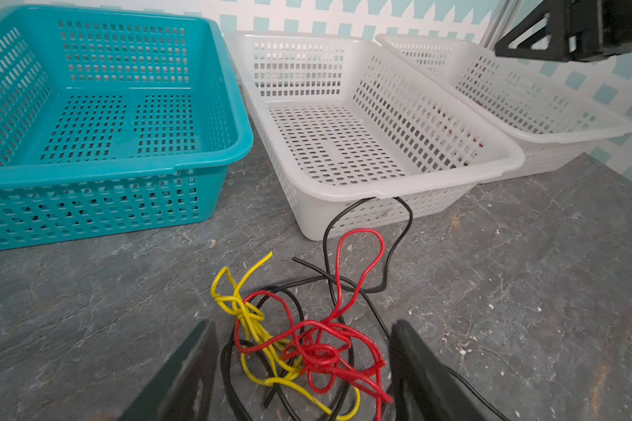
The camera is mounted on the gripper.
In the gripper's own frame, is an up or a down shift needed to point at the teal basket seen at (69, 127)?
down

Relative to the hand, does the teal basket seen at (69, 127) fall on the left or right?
left

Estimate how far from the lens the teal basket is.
38.1 cm

